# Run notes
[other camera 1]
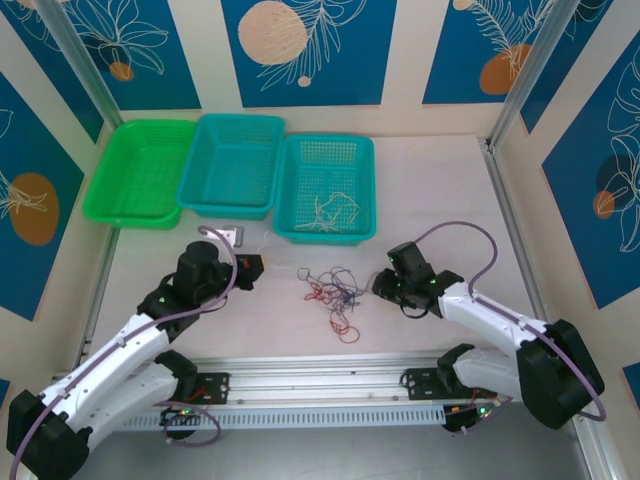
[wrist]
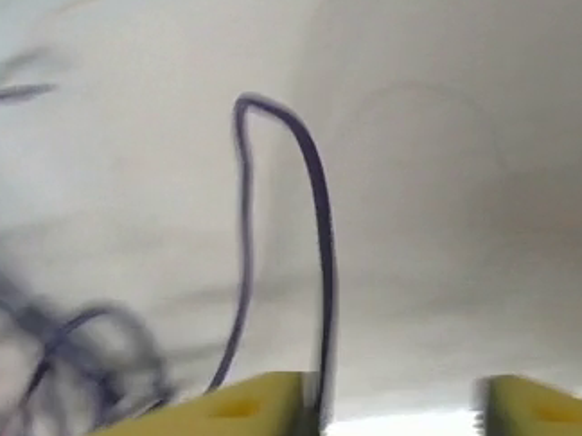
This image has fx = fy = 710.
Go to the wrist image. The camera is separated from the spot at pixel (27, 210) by 17.0 centimetres.
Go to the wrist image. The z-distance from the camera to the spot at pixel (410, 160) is 11.8 centimetres.
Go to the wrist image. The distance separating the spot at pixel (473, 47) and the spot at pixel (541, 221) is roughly 3.0 centimetres.
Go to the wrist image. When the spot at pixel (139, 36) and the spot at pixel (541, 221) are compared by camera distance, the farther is the spot at pixel (139, 36).
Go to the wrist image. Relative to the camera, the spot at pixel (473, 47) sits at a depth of 10.9 centimetres.
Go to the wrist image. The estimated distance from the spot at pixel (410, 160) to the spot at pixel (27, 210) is 9.5 centimetres.
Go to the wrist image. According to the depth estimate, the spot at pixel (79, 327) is 16.9 centimetres from the camera.
